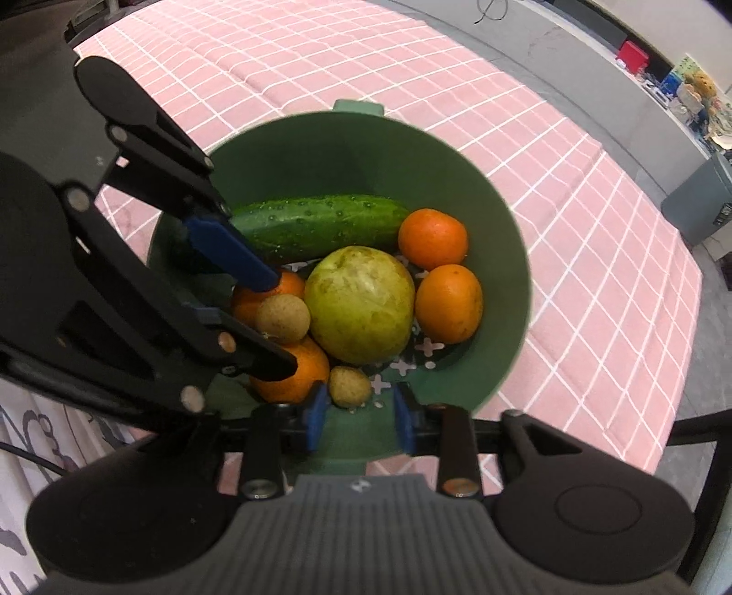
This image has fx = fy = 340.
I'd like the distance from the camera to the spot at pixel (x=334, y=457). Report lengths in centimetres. ~12.6 cm.
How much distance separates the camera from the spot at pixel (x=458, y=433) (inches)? ~3.4 in.
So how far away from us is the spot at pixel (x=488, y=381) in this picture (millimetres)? ~150 mm.
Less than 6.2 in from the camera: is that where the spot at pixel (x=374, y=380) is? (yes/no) No.
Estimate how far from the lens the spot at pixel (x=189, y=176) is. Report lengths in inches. ~4.6 in.
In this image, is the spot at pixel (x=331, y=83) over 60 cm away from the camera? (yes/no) No.
